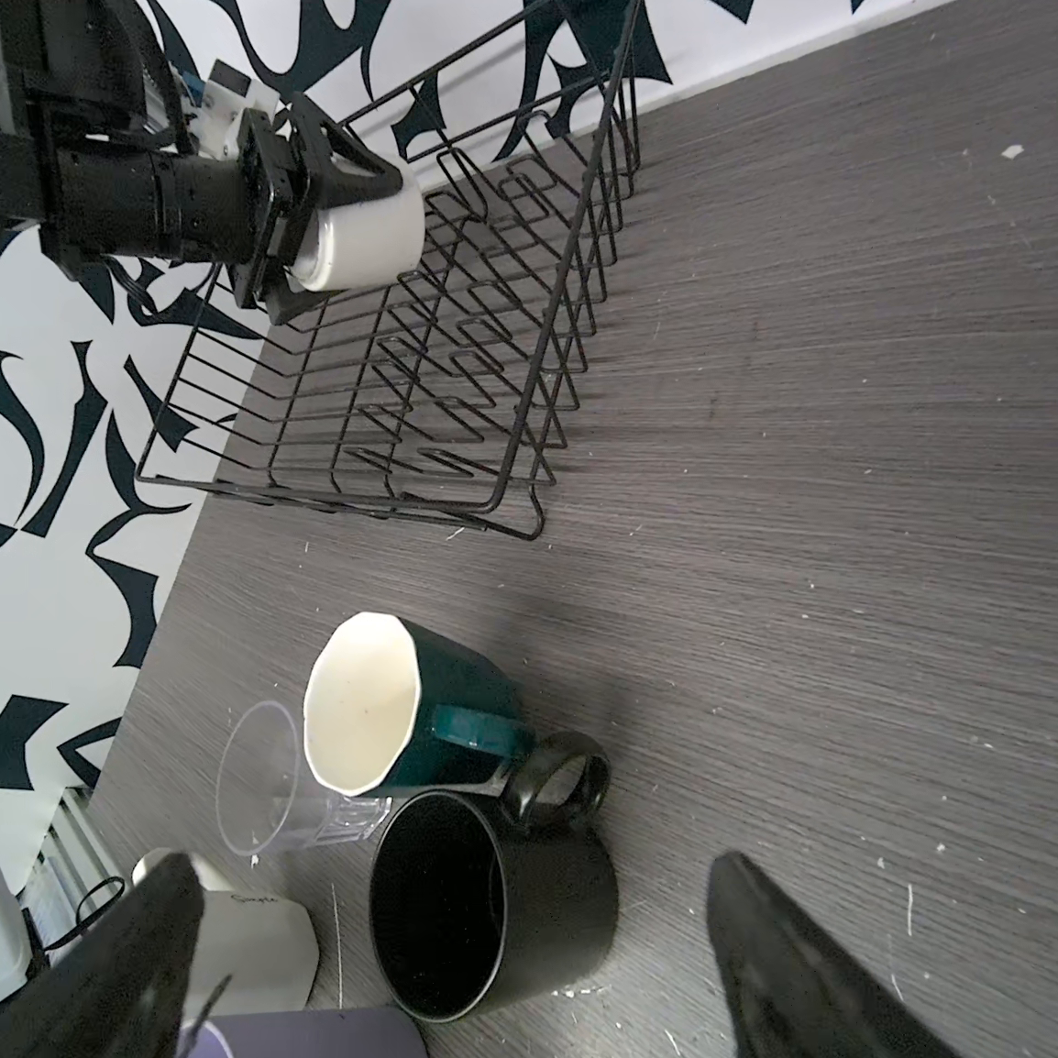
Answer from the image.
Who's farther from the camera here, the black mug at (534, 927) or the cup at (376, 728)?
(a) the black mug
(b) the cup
b

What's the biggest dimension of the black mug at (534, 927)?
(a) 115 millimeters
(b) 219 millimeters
a

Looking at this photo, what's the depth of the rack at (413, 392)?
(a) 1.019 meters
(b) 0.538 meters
b

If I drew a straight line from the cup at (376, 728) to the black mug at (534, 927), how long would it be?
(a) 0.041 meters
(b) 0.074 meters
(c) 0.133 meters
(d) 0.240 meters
c

